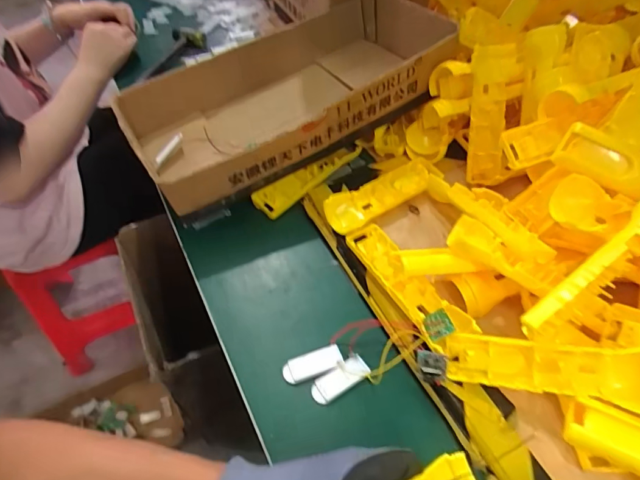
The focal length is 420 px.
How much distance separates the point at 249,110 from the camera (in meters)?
0.642

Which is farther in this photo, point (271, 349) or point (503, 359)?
point (271, 349)

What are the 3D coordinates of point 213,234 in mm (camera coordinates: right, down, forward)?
(-131, -7, 500)

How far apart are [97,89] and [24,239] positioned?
0.300m

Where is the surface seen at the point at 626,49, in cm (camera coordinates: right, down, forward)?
(38.9, -24.2, 54.5)

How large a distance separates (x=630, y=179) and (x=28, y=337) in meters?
1.436

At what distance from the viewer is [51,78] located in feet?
2.810

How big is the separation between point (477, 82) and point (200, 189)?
14.27 inches

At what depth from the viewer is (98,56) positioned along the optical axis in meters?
0.664

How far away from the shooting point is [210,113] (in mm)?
629

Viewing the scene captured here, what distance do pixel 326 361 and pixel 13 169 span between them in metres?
0.577

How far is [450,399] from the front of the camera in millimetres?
381

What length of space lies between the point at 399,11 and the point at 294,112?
0.206m

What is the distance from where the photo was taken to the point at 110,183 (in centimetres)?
78.5

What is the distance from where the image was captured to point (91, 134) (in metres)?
0.771

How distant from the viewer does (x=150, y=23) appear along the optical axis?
0.798m

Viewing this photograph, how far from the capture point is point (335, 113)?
0.477 metres

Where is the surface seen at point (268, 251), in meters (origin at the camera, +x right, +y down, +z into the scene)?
(-0.063, 0.013, 0.494)

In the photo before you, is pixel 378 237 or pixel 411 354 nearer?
pixel 411 354

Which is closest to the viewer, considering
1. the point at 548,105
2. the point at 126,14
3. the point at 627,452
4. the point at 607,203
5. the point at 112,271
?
the point at 627,452

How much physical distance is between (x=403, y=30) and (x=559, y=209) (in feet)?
1.174

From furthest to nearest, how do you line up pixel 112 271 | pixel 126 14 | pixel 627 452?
pixel 112 271 → pixel 126 14 → pixel 627 452

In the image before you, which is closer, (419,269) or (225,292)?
(419,269)
